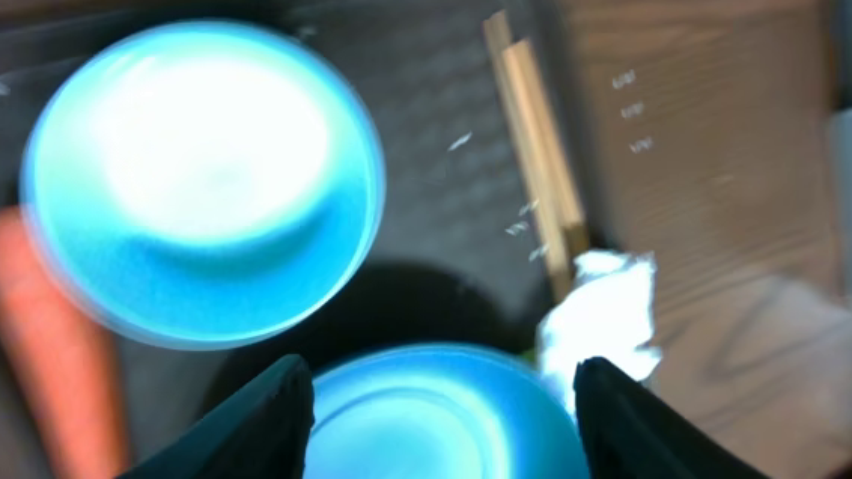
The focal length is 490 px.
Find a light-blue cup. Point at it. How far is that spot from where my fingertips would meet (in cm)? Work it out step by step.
Where the fingertips would meet: pixel (442, 382), depth ≈ 9.5 cm
Light-blue cup: pixel (205, 160), depth ≈ 22.2 cm
Ahead = object depth − fingertip depth = 22.2 − 9.5 = 12.7 cm
Right of the fingertips ≈ -10.9 cm
Down from the fingertips ≈ -5.6 cm
Total distance = √(ahead² + right² + down²) = √(12.7² + (-10.9)² + (-5.6)²) = 17.6 cm
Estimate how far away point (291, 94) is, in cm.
20.6
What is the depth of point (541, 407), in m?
0.251
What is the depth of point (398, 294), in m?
0.260
